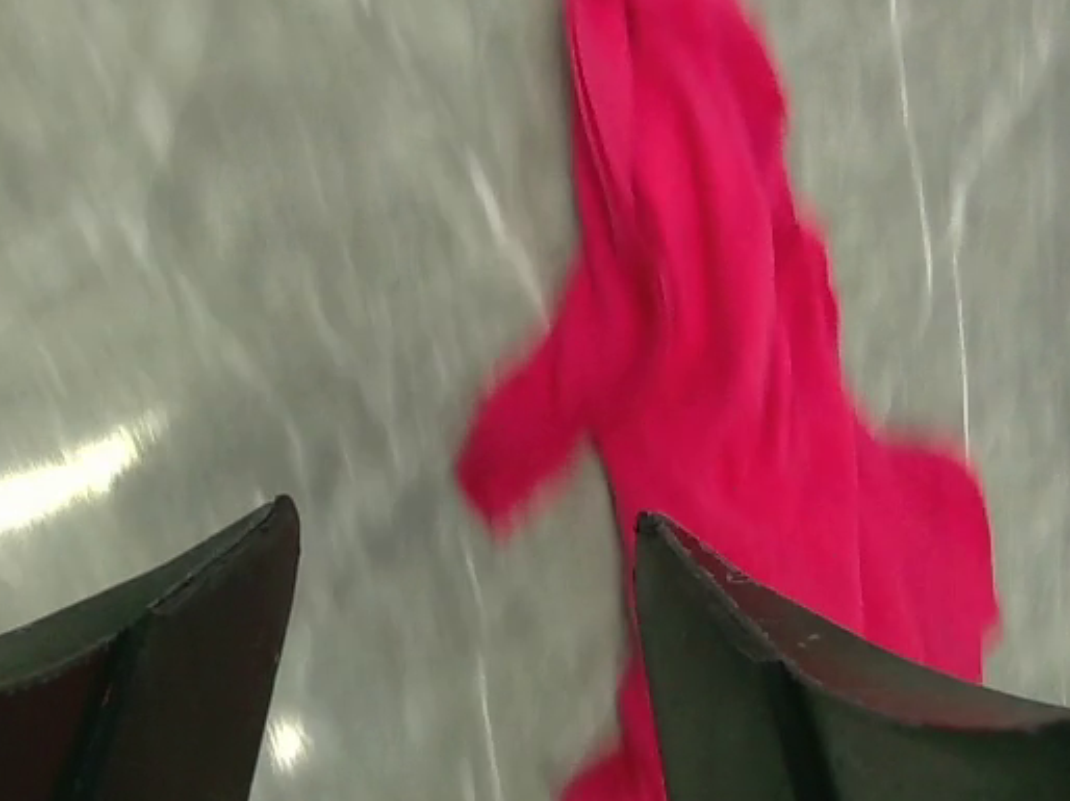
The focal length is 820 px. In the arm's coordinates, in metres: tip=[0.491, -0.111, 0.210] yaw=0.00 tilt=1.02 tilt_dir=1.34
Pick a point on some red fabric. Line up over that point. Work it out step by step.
Red fabric: pixel (688, 360)
Where the gripper would land: (316, 514)
Gap right in the picture ≈ 0.158 m
Gap up in the picture ≈ 0.070 m
Picture right, in the arm's axes = (cos(yaw), sin(yaw)) = (cos(0.00), sin(0.00)) = (1.000, 0.000)
Picture up, in the arm's axes = (-sin(yaw), cos(yaw)) = (0.000, 1.000)
Move = gap right × picture right + gap up × picture up = 0.158 × (1.000, 0.000) + 0.070 × (0.000, 1.000) = (0.158, 0.070) m
New position = tip + move = (0.491, -0.111) + (0.158, 0.070) = (0.649, -0.041) m
Length of the move = √(0.158² + 0.070²) = 0.173 m
Lined up before the move (within 0.02 m)? 0.173 ≥ 0.02, so no
